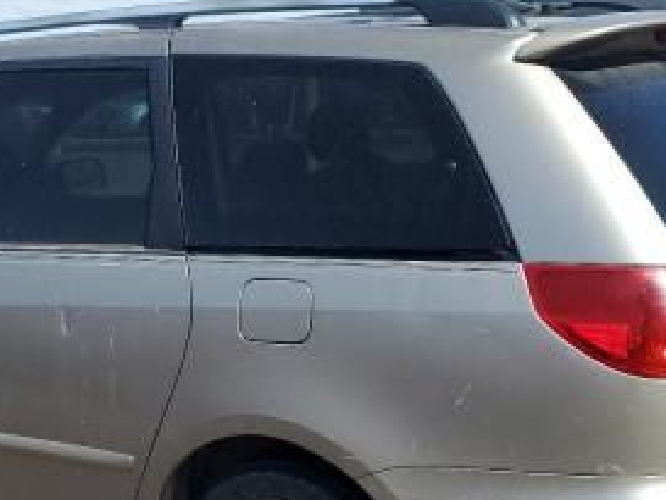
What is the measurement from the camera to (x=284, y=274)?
135 inches

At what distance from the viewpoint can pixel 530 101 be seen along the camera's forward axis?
3.25 m

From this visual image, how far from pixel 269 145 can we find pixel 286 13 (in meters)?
0.44

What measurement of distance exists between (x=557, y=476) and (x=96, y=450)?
135cm

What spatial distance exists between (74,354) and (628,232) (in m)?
1.56

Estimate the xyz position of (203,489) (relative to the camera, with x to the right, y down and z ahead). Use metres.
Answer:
(-0.35, 0.65, 3.69)

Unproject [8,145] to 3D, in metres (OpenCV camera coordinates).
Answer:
(-0.98, -0.32, 4.12)

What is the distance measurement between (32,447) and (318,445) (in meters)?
1.02

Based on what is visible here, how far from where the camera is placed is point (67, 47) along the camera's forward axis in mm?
4078

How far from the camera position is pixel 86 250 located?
3.83m

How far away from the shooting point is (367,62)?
3.47 meters

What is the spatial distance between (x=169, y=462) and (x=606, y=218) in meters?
1.33

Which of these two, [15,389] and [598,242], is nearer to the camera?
[598,242]

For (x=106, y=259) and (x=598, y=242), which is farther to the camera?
(x=106, y=259)

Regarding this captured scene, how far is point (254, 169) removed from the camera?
11.8ft

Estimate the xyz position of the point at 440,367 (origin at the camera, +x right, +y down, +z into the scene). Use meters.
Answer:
(0.25, 0.27, 3.18)

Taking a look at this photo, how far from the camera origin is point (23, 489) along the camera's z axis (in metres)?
4.00

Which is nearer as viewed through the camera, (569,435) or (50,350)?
(569,435)

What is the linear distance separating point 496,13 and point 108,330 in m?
1.30

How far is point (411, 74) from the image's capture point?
134 inches

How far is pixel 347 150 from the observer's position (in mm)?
3448
